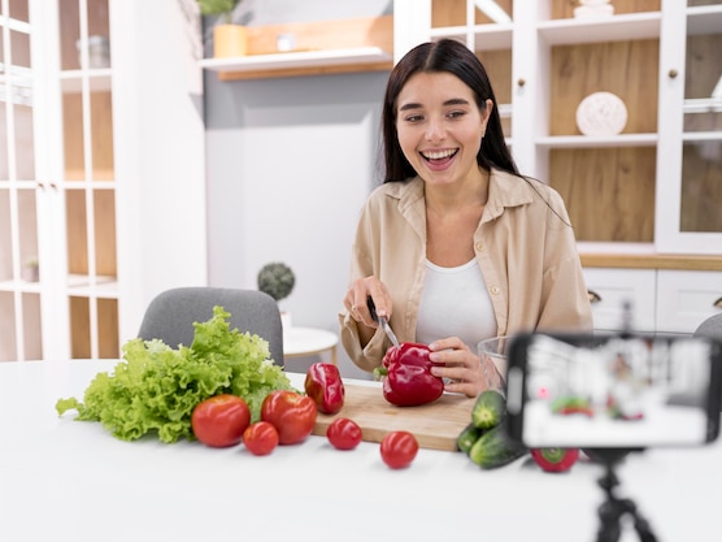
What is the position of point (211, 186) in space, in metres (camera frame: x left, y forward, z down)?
(0.72, 3.52, -0.40)

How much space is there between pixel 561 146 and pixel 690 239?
627 millimetres

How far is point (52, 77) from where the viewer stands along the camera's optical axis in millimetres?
3202

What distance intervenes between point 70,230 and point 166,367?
2387mm

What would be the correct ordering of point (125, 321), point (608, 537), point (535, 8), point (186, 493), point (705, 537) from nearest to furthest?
point (608, 537) → point (705, 537) → point (186, 493) → point (535, 8) → point (125, 321)

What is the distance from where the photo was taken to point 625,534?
77 centimetres

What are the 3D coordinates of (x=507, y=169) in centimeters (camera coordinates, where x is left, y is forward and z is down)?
(-38, 188, -26)

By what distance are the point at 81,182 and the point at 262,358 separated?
2.33 meters

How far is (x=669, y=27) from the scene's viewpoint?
253cm

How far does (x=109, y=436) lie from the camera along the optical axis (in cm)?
114

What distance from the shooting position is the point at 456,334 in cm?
173

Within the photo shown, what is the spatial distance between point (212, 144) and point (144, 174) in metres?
0.45

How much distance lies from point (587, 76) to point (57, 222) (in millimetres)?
2342

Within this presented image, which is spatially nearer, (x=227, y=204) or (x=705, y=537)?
(x=705, y=537)

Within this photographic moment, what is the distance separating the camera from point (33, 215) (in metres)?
3.32

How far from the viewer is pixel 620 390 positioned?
0.52 m

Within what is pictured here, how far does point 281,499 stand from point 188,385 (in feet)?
0.99

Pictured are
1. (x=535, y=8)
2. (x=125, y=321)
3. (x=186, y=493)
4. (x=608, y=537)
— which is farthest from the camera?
(x=125, y=321)

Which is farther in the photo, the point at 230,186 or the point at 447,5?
the point at 230,186

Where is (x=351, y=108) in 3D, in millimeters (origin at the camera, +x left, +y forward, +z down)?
(43, 3222, -714)

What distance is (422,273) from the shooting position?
5.81 feet

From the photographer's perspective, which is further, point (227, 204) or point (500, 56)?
point (227, 204)

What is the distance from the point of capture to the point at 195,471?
99 centimetres
